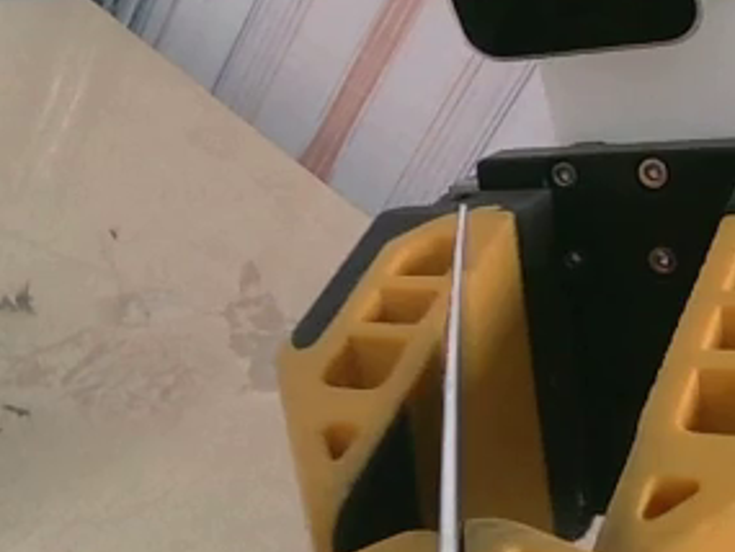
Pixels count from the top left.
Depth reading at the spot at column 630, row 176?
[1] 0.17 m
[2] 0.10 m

1

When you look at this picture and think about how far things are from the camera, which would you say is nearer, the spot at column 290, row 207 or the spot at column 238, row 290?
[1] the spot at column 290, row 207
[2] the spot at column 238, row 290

2

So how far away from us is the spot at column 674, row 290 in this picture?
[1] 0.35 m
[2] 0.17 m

2

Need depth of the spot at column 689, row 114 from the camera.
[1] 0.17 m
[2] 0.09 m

1

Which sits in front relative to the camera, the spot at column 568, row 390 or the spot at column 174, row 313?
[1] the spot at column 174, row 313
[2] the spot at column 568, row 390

2

